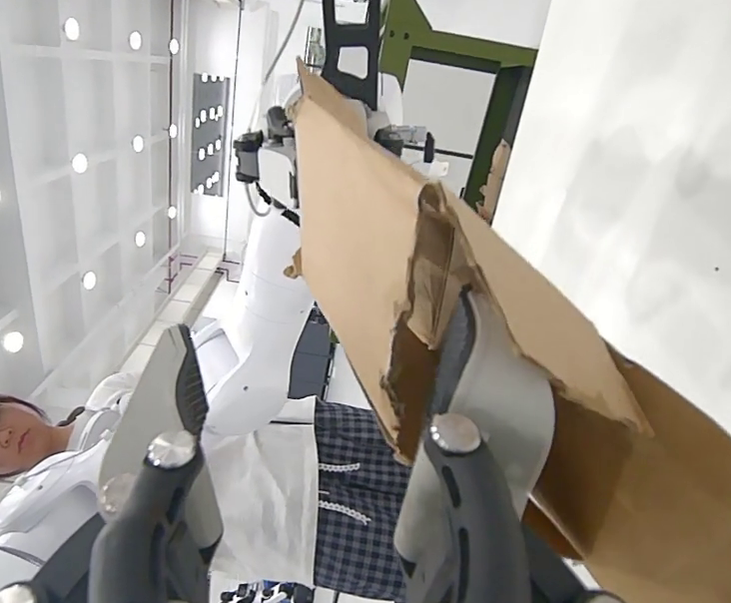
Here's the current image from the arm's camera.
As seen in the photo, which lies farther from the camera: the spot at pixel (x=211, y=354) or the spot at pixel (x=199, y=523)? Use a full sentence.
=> Between the spot at pixel (x=211, y=354) and the spot at pixel (x=199, y=523), the one lying at greater depth is the spot at pixel (x=211, y=354).
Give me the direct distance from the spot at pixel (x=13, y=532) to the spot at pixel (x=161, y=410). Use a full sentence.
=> Between the spot at pixel (x=13, y=532) and the spot at pixel (x=161, y=410), the distance is 55.8 centimeters.
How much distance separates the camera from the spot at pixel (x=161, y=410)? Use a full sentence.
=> Seen from the camera, the spot at pixel (x=161, y=410) lies at a depth of 9.5 centimeters.
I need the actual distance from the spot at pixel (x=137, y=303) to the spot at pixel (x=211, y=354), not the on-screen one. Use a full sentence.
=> The estimated distance from the spot at pixel (x=211, y=354) to the spot at pixel (x=137, y=303) is 665.3 centimeters.
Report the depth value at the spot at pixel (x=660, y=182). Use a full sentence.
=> The range from the camera to the spot at pixel (x=660, y=182) is 34.8 centimeters.
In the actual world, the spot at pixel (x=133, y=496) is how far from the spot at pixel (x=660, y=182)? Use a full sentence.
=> The real-world distance between the spot at pixel (x=133, y=496) and the spot at pixel (x=660, y=182) is approximately 38.8 centimeters.
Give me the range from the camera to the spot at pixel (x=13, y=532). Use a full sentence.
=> The spot at pixel (x=13, y=532) appears at a camera distance of 47.0 centimeters.
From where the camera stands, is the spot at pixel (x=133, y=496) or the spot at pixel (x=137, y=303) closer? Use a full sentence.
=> Out of the spot at pixel (x=133, y=496) and the spot at pixel (x=137, y=303), closest to the camera is the spot at pixel (x=133, y=496).
